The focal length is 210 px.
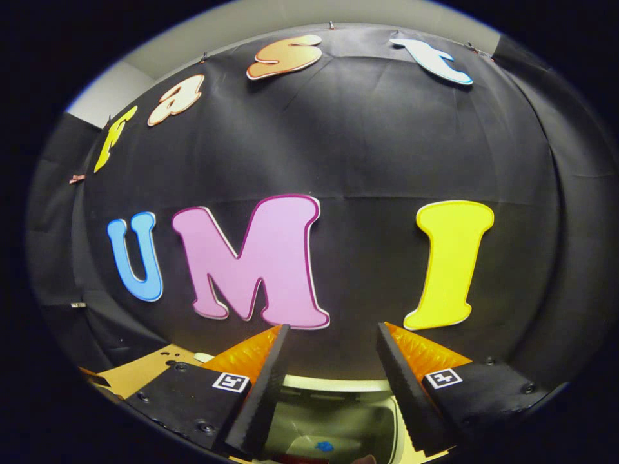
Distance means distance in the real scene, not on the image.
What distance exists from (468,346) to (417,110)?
2.007 ft

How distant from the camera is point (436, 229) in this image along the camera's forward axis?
0.29 metres

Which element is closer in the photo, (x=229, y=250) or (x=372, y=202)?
(x=372, y=202)

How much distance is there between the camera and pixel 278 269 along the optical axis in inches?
14.28

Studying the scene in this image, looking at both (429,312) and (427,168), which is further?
(429,312)

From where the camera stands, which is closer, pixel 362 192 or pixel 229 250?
pixel 362 192

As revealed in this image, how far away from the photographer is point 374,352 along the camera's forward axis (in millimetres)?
365

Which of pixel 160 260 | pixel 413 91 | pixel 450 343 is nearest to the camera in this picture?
pixel 413 91

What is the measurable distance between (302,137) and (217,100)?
0.29 meters

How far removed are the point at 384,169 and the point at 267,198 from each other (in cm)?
20.3

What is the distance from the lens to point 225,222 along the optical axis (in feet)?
1.23

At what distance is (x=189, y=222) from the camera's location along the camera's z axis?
39.5 cm

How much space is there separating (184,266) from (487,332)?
75.3 centimetres

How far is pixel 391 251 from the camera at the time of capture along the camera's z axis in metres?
0.32

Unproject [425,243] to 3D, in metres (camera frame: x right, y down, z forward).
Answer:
(0.188, 0.021, 0.301)

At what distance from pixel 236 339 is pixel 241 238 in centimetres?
31.4

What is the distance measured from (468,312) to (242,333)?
51.3cm

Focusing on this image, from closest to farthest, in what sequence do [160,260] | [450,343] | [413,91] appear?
[413,91] < [450,343] < [160,260]

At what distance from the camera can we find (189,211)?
0.39m

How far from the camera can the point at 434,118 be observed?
10.93 inches

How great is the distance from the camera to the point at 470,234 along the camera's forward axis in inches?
10.85

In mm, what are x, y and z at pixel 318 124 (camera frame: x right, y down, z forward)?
(10, -221, 327)

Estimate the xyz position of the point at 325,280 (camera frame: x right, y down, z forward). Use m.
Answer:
(0.028, 0.095, 0.350)
